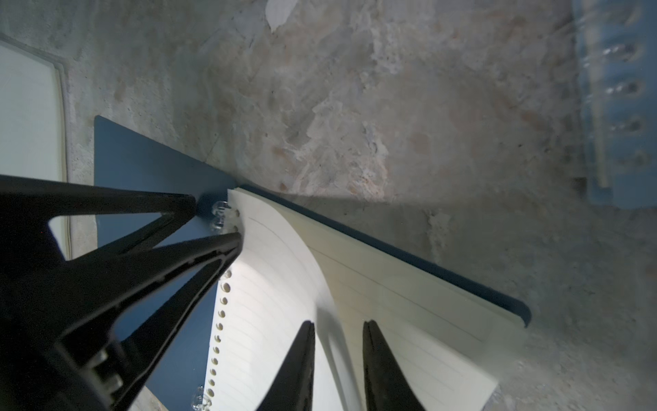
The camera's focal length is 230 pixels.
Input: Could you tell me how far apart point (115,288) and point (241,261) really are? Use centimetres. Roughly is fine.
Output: 7 centimetres
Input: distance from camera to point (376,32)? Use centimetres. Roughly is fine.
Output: 10 centimetres
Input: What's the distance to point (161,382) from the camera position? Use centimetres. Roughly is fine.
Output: 20 centimetres
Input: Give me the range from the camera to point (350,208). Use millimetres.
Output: 112 millimetres
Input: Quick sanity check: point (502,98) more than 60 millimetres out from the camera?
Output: yes
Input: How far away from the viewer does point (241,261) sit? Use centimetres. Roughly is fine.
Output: 15 centimetres
